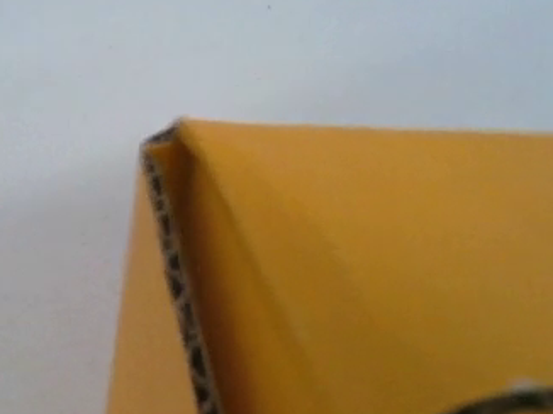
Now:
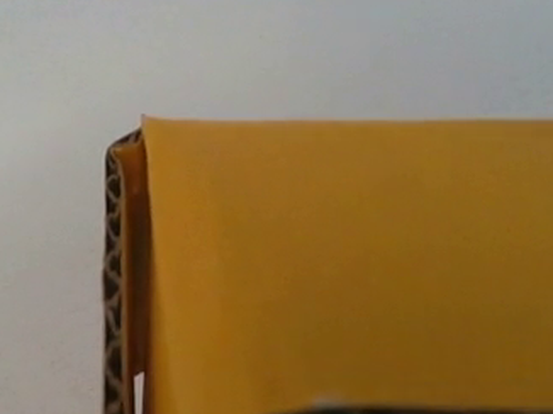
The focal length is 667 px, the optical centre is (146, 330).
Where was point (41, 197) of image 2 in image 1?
[54, 154]
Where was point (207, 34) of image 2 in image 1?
out of view
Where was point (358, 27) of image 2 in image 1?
[366, 8]
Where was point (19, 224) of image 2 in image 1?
[31, 182]
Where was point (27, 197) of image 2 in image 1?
[39, 153]
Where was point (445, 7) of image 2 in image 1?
out of view
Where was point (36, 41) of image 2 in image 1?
out of view
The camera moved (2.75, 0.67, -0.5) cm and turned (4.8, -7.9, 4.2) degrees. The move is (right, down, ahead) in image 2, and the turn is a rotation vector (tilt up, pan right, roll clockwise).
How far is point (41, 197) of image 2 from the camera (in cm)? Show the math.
Same point in image 1: (54, 154)
Lens distortion: small
Without the rotation = (54, 154) rotated by (-4.8, 7.9, -4.2) degrees = (137, 218)
Parallax in x = 137 − 41 = 96 px
Pixels from centre = 137 − 146 = -9 px
Depth = (focal length × move right − pixels from centre × move ahead) / parallax = (667 × 2.75 − (-9) × (-0.5)) / 96 = (1834.25 − 4.5) / 96 = 1829.75 / 96 = 19.1 cm
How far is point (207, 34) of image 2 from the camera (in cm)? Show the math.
Same point in image 1: out of view, so can't triangulate
Depth by eye ≈ 23.8 cm
